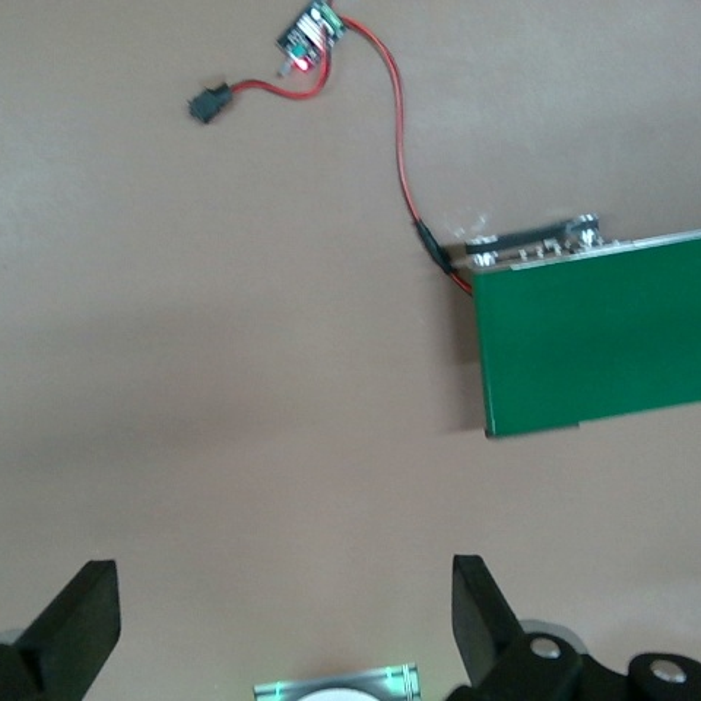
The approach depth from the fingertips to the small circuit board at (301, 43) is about 334 mm.
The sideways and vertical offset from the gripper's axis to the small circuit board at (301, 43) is 10 mm to the left and 297 mm up.
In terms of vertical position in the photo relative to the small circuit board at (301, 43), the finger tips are further down.
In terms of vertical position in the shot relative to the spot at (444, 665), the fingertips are further up.
